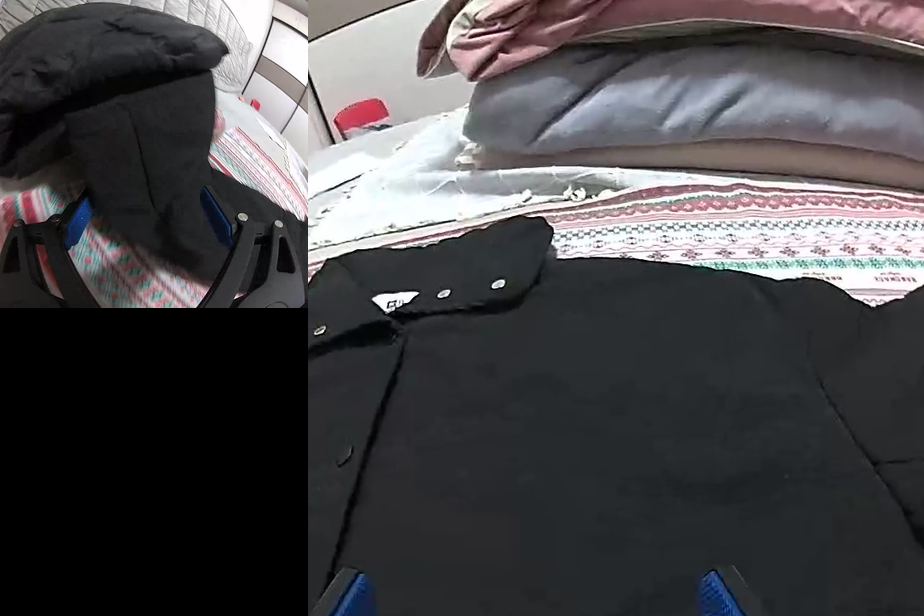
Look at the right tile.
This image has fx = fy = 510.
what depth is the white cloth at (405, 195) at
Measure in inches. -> 27 inches
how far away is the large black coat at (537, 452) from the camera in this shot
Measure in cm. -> 24 centimetres
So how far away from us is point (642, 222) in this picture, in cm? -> 49 centimetres
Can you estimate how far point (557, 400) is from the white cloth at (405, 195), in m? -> 0.53 metres
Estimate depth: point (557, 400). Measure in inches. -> 11 inches
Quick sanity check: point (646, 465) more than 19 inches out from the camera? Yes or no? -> no
